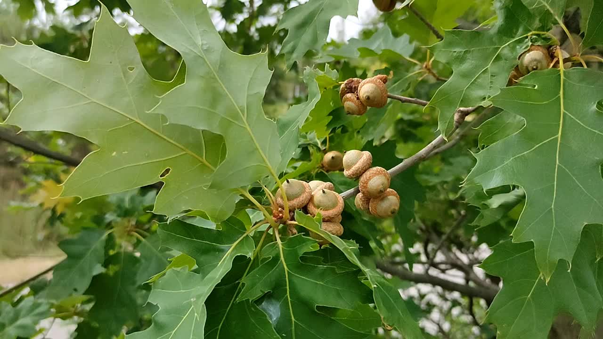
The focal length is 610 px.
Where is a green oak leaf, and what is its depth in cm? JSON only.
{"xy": [376, 281], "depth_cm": 28.9}
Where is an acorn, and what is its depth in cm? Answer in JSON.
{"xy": [294, 194], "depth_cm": 32.7}
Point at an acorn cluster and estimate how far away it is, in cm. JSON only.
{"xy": [314, 203], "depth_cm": 32.7}
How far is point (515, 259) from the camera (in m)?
0.337
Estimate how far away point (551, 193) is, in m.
0.285
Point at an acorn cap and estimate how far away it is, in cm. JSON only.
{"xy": [325, 204], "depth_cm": 32.4}
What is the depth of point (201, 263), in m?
0.310
